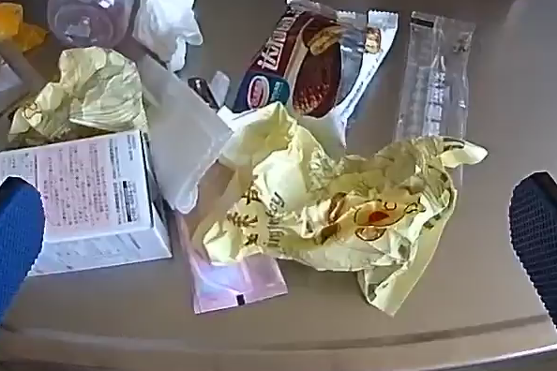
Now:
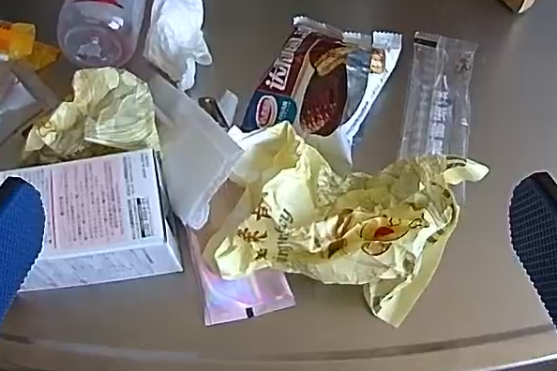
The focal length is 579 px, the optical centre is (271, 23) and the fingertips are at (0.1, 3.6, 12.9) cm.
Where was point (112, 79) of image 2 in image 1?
[98, 59]
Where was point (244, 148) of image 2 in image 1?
[234, 129]
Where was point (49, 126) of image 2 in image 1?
[34, 108]
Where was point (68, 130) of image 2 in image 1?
[54, 112]
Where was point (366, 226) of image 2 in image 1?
[359, 211]
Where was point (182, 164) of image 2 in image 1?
[170, 146]
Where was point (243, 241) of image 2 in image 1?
[233, 226]
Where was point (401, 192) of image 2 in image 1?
[396, 175]
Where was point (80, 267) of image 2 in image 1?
[65, 253]
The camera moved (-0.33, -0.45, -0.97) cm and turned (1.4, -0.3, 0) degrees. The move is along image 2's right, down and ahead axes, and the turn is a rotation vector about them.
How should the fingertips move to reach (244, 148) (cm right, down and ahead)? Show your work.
Same point in image 1: (234, 129)
Lens distortion: small
With the camera's turn undone = (234, 129) rotated by (-1.4, 0.3, 0) degrees = (237, 144)
Disparity in x = 237 - 244 = -7 px, too small to triangulate
Depth ≈ 32.2 cm
Right of the camera = (x - centre x) * depth / focal length = (244 - 271) * 32.2 / 579 = -1.5 cm
Down from the camera = (y - centre y) * depth / focal length = (148 - 23) * 32.2 / 579 = 7.0 cm
Offset = (right, down, depth) - fingertips = (-1.5, 7.0, 32.2) - (0.1, 3.6, 12.9) = (-1.6, 3.4, 19.3) cm
Between the fingers? no
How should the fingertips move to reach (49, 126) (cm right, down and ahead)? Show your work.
Same point in image 1: (34, 108)
Lens distortion: too large to triangulate
Depth ≈ 32.3 cm
Right of the camera ≈ -13.2 cm
Down from the camera ≈ 6.1 cm
Offset = (right, down, depth) - fingertips = (-13.2, 6.1, 32.3) - (0.1, 3.6, 12.9) = (-13.3, 2.5, 19.4) cm
Between the fingers? no
